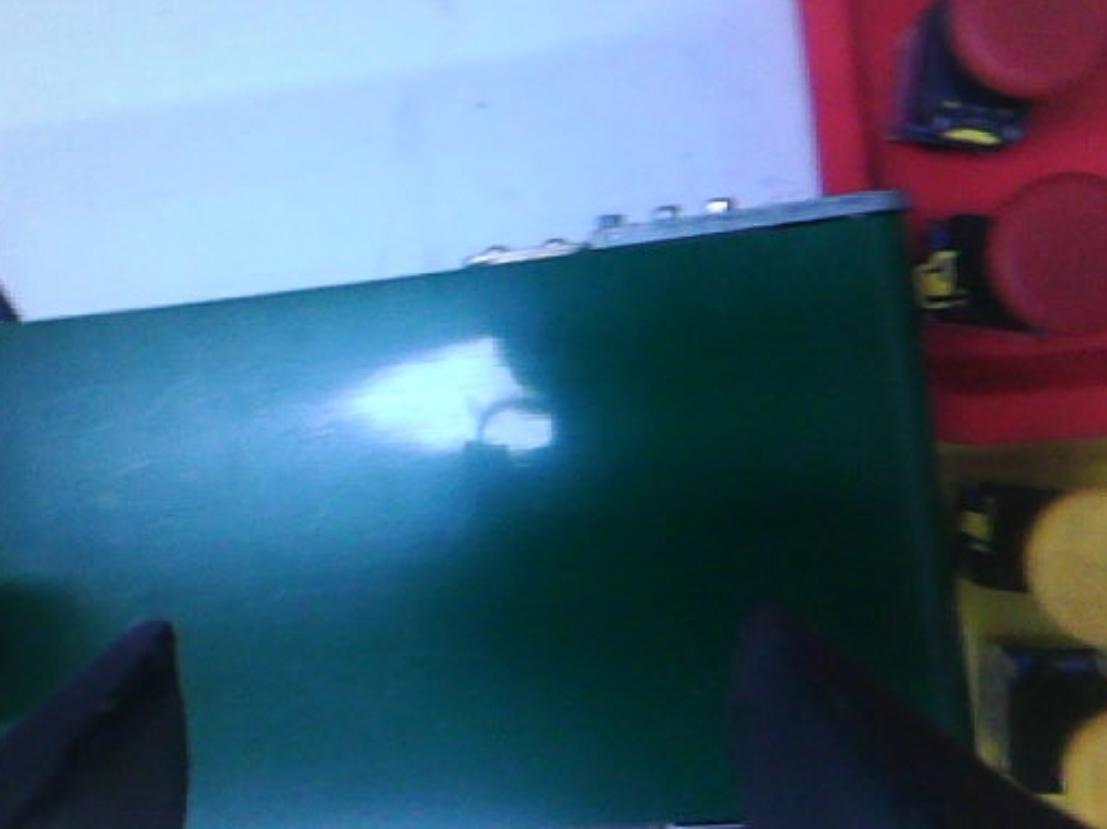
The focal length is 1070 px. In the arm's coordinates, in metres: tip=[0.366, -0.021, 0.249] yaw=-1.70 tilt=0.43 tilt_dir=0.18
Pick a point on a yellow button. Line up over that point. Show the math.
Yellow button: pixel (1088, 558)
Going straight down, the gripper lands at: (561, 556)
Gap right in the image: about 0.123 m
Gap up in the image: about -0.001 m
Image right, in the arm's axes = (cos(yaw), sin(yaw)) = (cos(-1.70), sin(-1.70)) = (-0.129, -0.992)
Image up, in the arm's axes = (-sin(yaw), cos(yaw)) = (0.992, -0.129)
Move = gap right * image right + gap up * image up = 0.123 * (-0.129, -0.992) + (-0.001) * (0.992, -0.129) = (-0.017, -0.122) m
Target = tip + move = (0.366, -0.021) + (-0.017, -0.122) = (0.349, -0.143) m
Distance to move = sqrt((-0.017)^2 + (-0.122)^2) = 0.123 m
Lined up before the move (within 0.02 m)? 0.123 >= 0.02, so no
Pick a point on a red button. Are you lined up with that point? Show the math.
Red button: pixel (1038, 1)
Going straight down, the gripper lands at: (561, 556)
Gap right in the image: about 0.116 m
Gap up in the image: about 0.129 m
Image right, in the arm's axes = (cos(yaw), sin(yaw)) = (cos(-1.70), sin(-1.70)) = (-0.129, -0.992)
Image up, in the arm's axes = (-sin(yaw), cos(yaw)) = (0.992, -0.129)
Move = gap right * image right + gap up * image up = 0.116 * (-0.129, -0.992) + 0.129 * (0.992, -0.129) = (0.113, -0.132) m
Target = tip + move = (0.366, -0.021) + (0.113, -0.132) = (0.479, -0.153) m
Distance to move = sqrt(0.113^2 + (-0.132)^2) = 0.174 m
Lined up (within 0.02 m)? 0.174 >= 0.02, so no
